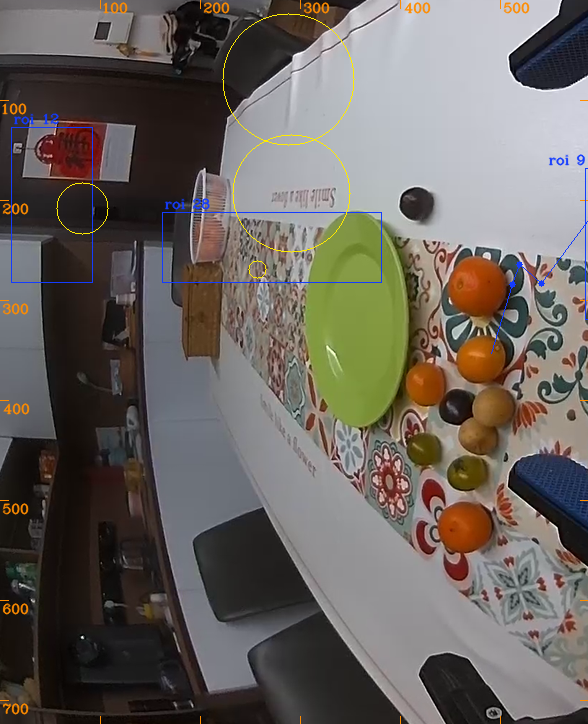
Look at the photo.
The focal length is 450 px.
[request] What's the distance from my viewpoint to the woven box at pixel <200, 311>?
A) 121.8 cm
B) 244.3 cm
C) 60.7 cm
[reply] A
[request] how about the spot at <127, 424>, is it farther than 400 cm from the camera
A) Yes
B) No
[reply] B
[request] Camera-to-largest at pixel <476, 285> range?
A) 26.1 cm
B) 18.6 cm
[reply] A
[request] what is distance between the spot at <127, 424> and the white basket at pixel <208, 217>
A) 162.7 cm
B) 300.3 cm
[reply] A
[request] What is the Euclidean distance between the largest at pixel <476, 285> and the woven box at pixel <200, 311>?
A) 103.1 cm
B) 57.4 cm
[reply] A
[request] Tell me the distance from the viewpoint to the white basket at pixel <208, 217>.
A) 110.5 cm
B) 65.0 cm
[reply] A
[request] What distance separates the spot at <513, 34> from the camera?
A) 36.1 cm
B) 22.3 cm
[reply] B
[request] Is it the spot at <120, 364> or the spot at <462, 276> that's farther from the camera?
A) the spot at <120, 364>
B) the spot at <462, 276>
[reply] A
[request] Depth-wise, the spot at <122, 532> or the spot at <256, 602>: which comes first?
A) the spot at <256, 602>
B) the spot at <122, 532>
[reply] A
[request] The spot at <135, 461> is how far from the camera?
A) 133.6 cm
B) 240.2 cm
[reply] B
